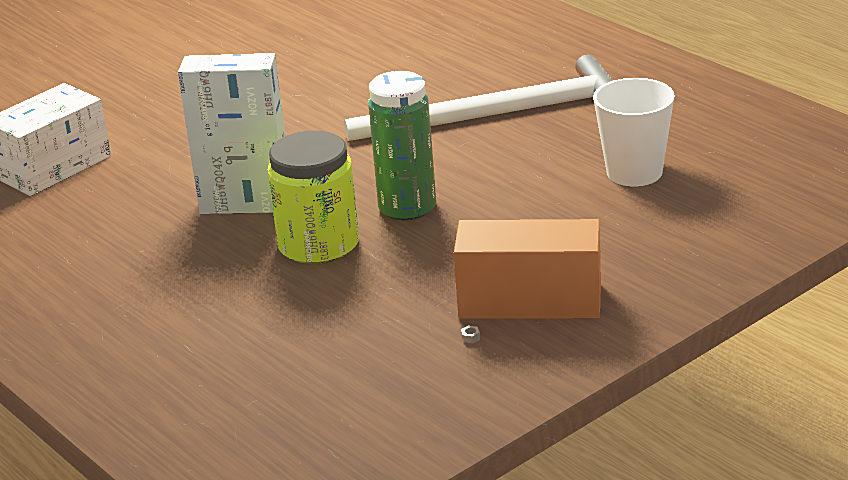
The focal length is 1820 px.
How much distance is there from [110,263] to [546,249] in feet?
1.542

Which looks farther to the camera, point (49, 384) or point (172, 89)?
point (172, 89)

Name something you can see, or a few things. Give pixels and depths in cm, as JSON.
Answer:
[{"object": "cup", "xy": [634, 128], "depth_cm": 187.8}, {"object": "hammer", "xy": [505, 99], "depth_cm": 207.1}]

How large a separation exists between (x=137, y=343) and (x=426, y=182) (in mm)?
348

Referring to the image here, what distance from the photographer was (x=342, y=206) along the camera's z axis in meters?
1.812

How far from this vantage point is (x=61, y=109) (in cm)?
201.0

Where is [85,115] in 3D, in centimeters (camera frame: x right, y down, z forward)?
(-37.5, -13.8, 201.8)

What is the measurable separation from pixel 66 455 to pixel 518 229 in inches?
18.35

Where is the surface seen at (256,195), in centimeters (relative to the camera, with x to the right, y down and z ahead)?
(-17.7, -4.7, 192.1)

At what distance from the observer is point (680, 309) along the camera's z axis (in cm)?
172.3

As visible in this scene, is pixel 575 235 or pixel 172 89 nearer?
pixel 575 235

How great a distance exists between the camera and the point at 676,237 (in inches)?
72.17

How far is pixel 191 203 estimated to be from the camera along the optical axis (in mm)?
1961

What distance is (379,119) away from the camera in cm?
183.8

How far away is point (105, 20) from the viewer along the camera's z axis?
2389 millimetres

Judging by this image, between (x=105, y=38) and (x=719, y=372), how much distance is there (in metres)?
1.032

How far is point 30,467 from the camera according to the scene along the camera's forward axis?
263.1cm

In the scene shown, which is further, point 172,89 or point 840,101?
point 840,101
